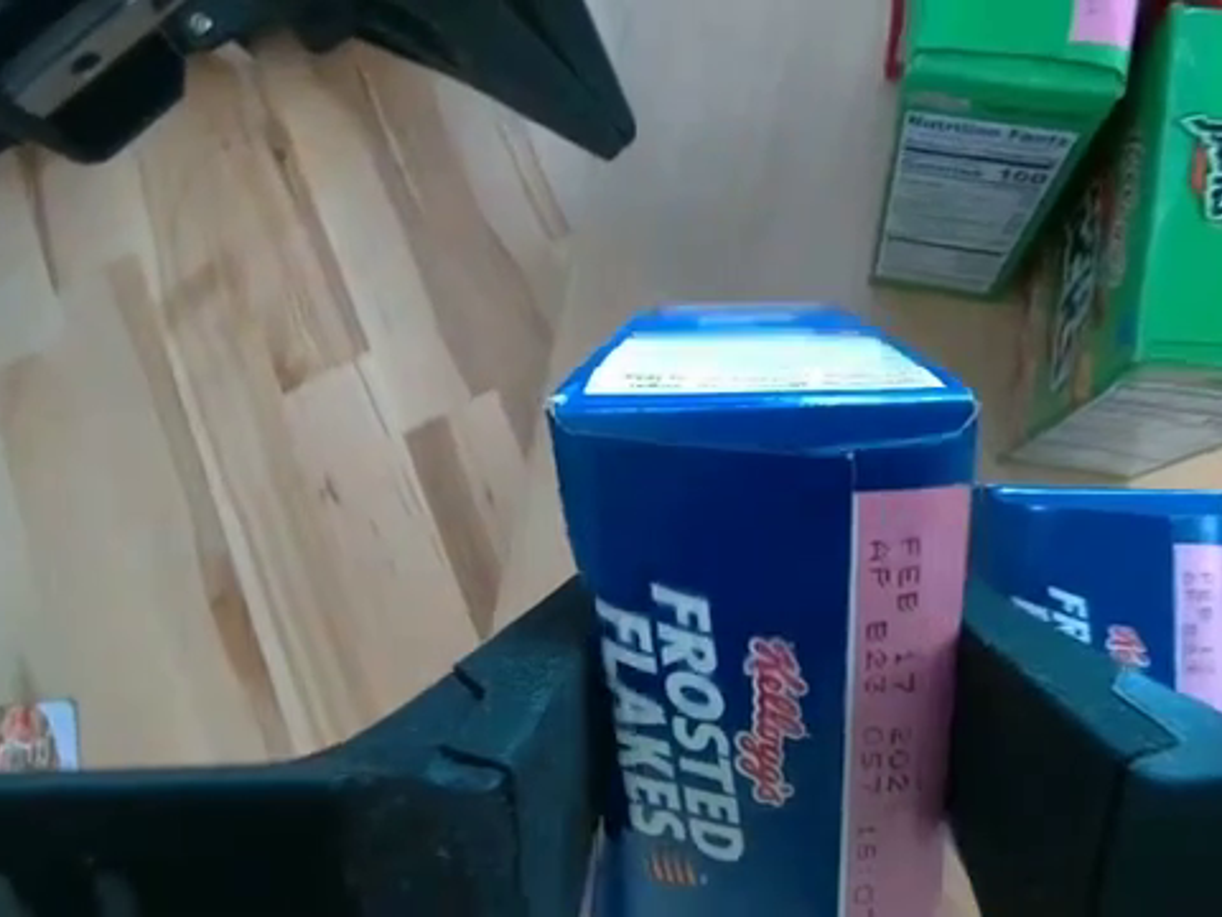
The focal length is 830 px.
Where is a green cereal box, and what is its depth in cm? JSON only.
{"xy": [1014, 64], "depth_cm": 15.9}
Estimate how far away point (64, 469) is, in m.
0.364
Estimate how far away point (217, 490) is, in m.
0.352
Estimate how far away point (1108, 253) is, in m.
0.174
